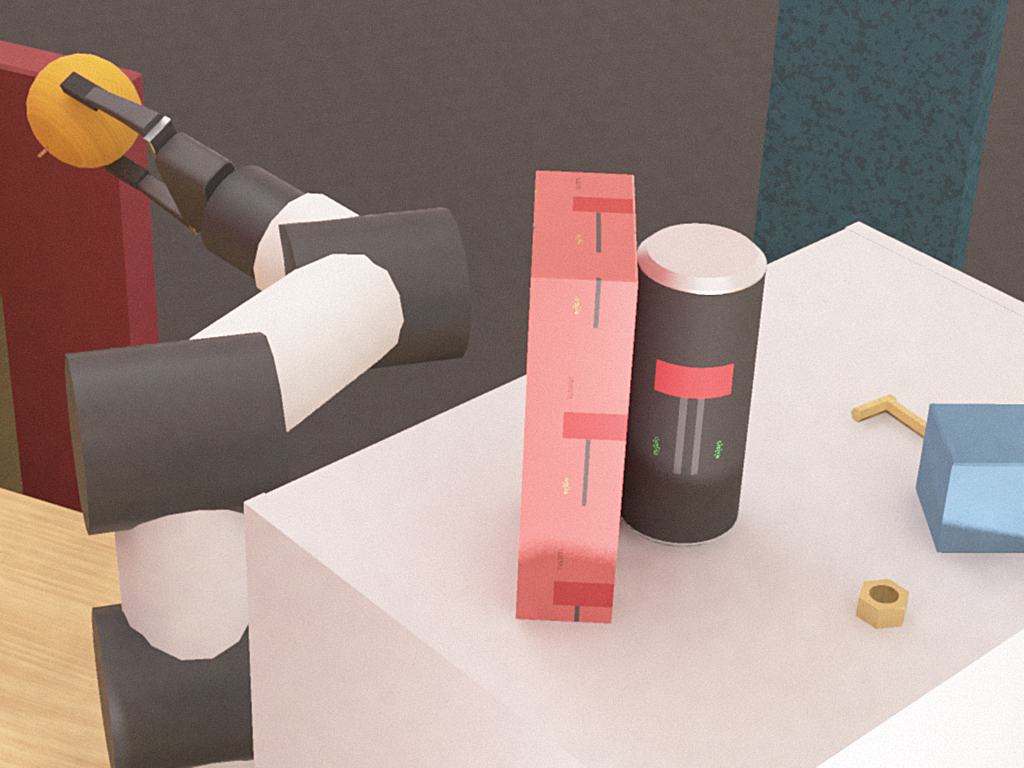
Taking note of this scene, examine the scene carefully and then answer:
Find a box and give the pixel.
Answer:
(576,394)

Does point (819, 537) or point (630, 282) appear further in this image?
point (819, 537)

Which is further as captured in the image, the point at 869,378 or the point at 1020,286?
the point at 1020,286

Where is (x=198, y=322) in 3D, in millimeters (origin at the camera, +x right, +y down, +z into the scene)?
(-455, -89, 3119)

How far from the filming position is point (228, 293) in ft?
10.470

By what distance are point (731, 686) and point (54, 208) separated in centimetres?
166.4

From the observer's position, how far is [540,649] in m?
0.867

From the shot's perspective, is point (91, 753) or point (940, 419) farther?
point (91, 753)

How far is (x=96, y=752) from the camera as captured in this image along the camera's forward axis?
143.7cm

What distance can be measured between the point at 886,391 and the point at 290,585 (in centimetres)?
30.7

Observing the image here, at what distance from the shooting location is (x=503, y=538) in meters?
0.928

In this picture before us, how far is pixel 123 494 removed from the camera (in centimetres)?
116.3

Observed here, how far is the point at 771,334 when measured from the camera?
3.538ft

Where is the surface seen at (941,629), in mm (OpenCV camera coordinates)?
(177, 101, 886)

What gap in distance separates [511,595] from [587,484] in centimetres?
7.7

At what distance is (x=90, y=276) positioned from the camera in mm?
2403

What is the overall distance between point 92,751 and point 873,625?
2.346ft

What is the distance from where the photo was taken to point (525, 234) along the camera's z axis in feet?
11.074
